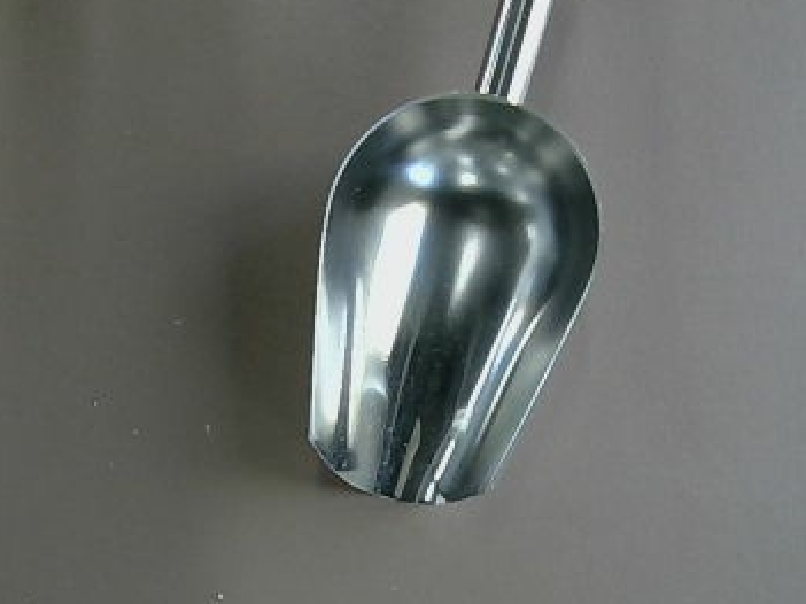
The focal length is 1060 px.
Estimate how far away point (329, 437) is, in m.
0.388
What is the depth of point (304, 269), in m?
0.408
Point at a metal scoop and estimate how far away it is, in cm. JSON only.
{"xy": [460, 217], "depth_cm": 39.0}
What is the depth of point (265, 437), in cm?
40.2
